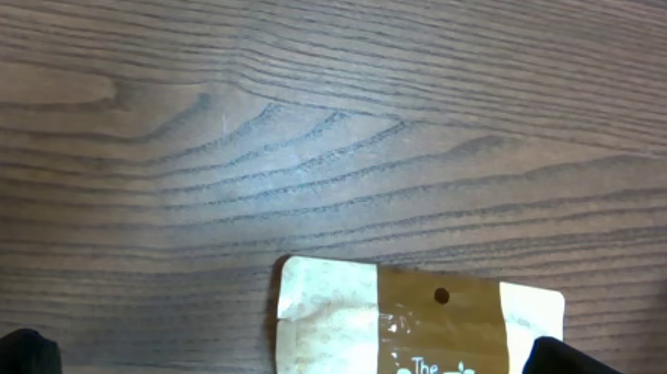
<question>Which of the surface at (x=12, y=358) and the surface at (x=119, y=214) is at the front, depth-wise?</question>
<answer>surface at (x=12, y=358)</answer>
<question>Would you say the surface at (x=207, y=21) sits under 300 mm away from the camera?</question>
<answer>Yes</answer>
<question>Range to the surface at (x=41, y=196)? Report lengths in millimetres.</question>
<answer>192</answer>
<question>Please estimate how far the surface at (x=207, y=21) lies from the surface at (x=12, y=358). Report lengths in millimetres.</question>
<answer>167</answer>
<question>Of the two, the surface at (x=263, y=70) and the surface at (x=495, y=216), which one is farther back?</question>
<answer>surface at (x=495, y=216)</answer>
<question>what is distance of the surface at (x=415, y=287) to the camera
Report lengths in millimetres.</question>
<answer>231</answer>
